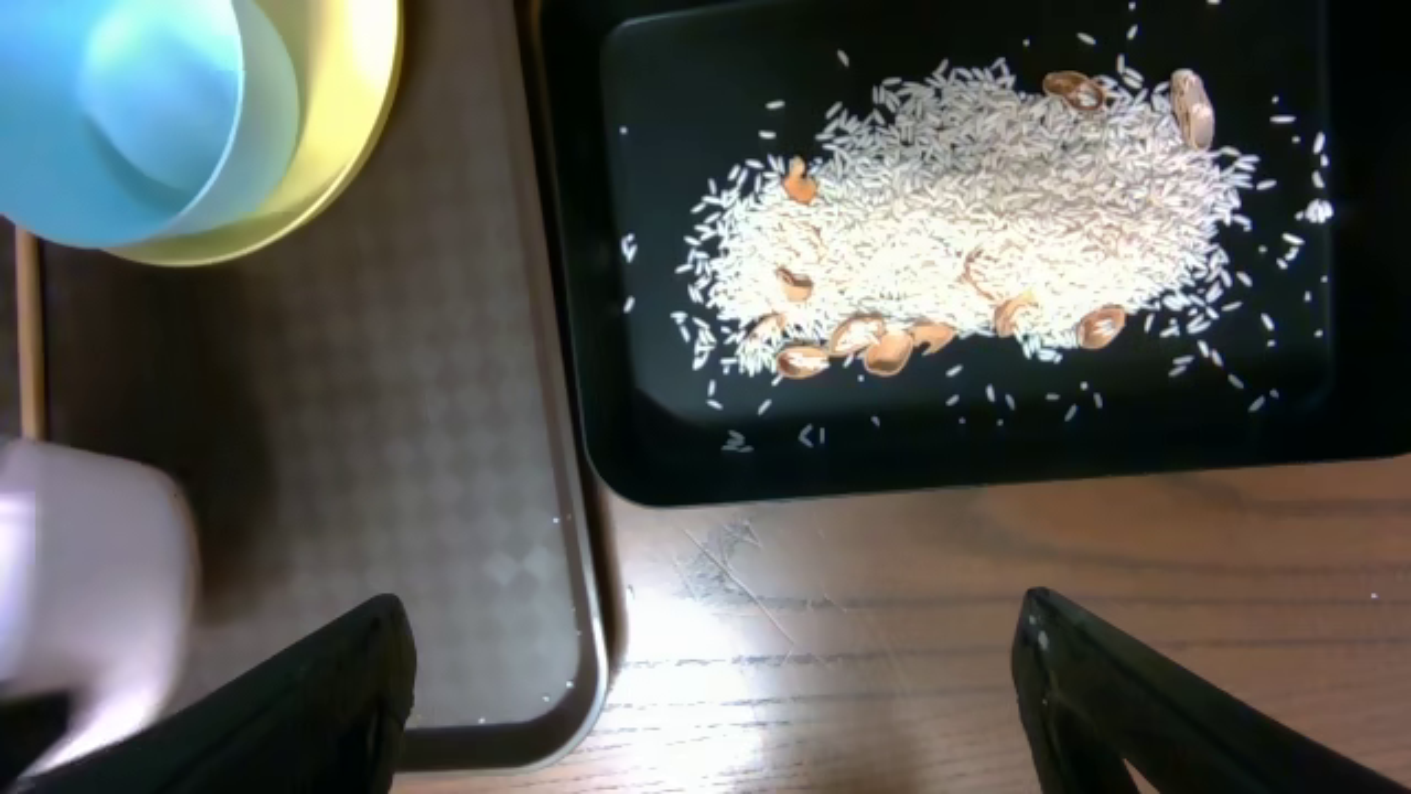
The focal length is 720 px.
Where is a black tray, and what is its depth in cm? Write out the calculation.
Location: (669, 69)
Endpoints: (554, 252), (1392, 252)
Apparent span = 1392 − 554 = 838 px
Physical span ≈ 28.5 cm
Distance from the camera = focal length × physical span / apparent span = 720 × 28.5 / 838 = 24.5 cm
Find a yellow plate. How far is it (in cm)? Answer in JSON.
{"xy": [340, 34], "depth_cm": 27.4}
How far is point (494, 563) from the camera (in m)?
0.295
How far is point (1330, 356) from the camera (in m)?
0.251
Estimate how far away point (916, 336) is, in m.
0.265
